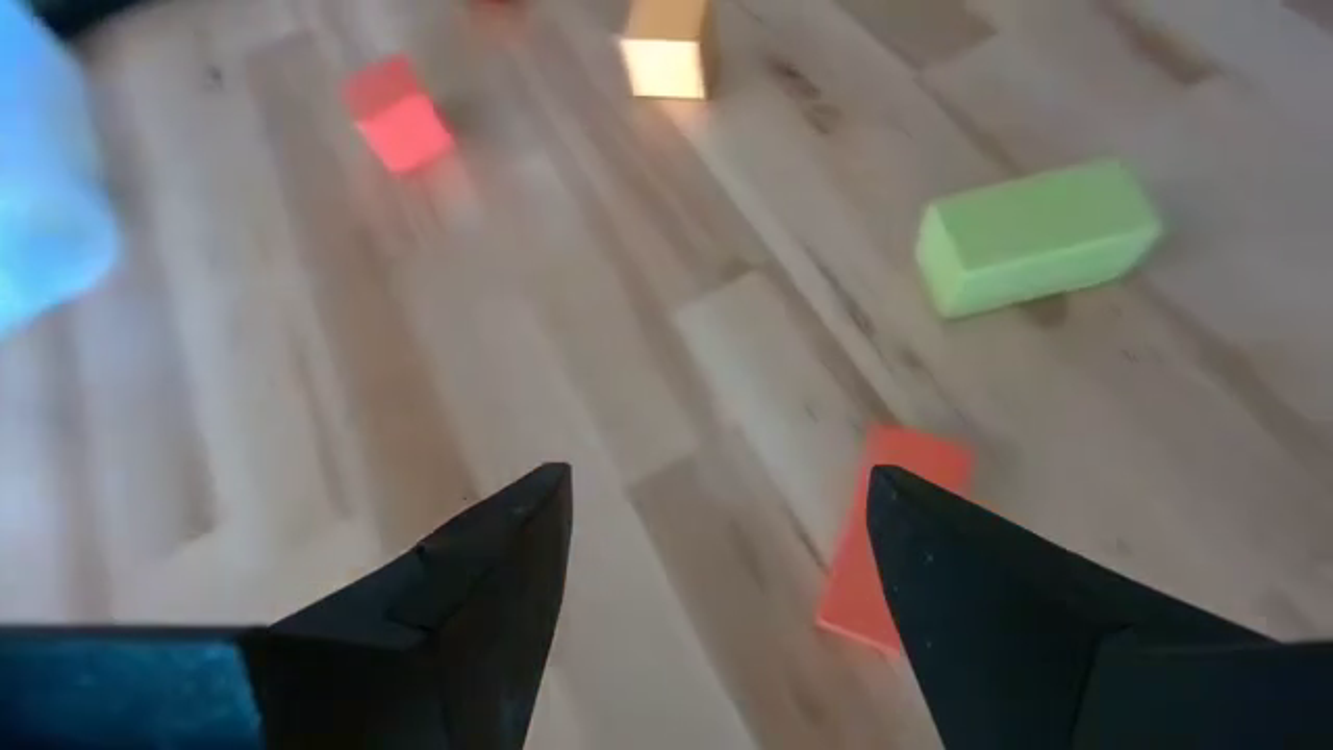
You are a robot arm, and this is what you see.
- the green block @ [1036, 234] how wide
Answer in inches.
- Roughly 1.5 in.
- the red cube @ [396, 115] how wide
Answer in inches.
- Roughly 1.2 in.
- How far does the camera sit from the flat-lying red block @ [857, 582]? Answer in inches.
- 7.3 in or so.
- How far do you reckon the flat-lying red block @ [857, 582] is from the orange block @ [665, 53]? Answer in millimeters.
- Close to 209 mm.
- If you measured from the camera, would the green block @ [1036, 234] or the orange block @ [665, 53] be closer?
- Closer: the green block
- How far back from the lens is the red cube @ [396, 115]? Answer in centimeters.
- Close to 27.5 cm.
